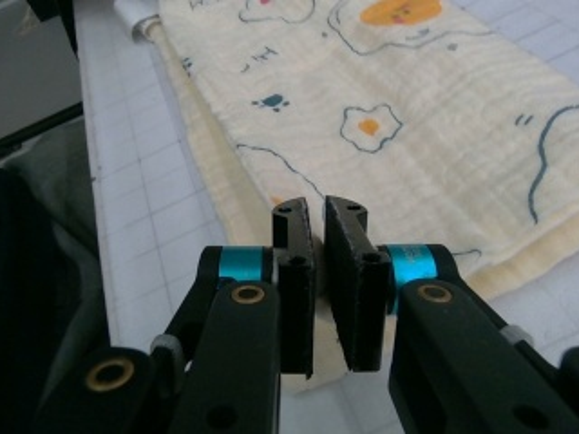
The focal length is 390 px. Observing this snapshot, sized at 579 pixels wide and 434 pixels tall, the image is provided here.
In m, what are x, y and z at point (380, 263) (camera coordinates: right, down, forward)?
(0.018, 0.009, 0.077)

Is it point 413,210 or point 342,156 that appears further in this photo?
point 342,156

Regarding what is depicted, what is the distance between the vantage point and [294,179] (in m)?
0.17

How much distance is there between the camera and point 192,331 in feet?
0.24

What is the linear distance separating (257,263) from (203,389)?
0.04 meters

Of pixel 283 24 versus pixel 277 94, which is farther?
pixel 283 24

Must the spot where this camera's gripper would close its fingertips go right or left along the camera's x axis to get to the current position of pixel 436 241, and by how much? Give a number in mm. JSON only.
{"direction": "right", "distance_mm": 43}

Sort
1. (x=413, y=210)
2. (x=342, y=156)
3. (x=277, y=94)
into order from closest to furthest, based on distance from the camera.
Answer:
(x=413, y=210) → (x=342, y=156) → (x=277, y=94)

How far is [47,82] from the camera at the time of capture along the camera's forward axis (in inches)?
57.08

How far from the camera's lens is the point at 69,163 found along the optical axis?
0.33 meters

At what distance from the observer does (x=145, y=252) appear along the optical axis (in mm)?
169

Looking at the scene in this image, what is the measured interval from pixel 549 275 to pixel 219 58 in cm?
19.5

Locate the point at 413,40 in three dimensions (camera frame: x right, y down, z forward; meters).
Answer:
(0.061, -0.087, 0.194)

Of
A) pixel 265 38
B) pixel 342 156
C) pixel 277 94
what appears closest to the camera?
pixel 342 156

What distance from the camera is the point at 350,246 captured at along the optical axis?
0.08 metres

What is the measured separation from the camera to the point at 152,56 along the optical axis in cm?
25.6

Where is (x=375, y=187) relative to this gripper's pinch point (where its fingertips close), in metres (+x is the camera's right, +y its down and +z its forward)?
(0.030, -0.018, 0.047)

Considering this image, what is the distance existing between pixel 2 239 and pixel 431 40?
291mm

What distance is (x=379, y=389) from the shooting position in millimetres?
120

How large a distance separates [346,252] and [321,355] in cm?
5.5

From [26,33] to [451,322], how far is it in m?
2.25

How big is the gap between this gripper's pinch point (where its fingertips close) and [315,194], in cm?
5.2

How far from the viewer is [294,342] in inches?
3.07

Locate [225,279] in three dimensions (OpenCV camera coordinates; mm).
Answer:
(-13, 13, 82)

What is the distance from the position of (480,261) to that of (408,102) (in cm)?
8.3

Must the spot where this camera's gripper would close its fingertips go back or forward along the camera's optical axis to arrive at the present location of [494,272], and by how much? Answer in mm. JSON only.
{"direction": "forward", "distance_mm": 19}

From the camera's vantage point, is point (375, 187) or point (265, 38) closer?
point (375, 187)
